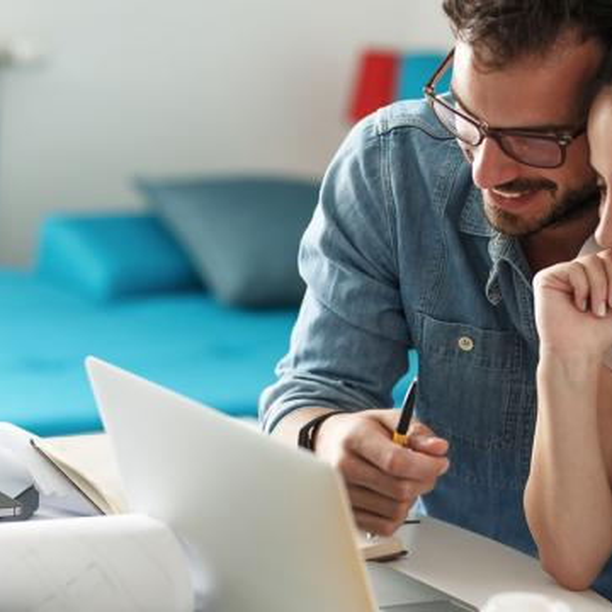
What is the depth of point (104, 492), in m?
1.355
